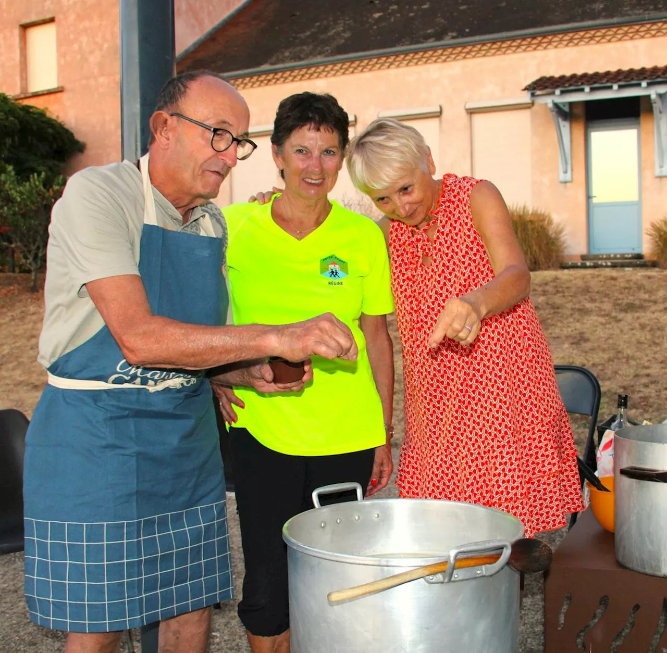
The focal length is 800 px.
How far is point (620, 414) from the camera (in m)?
3.545
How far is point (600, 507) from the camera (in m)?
2.448
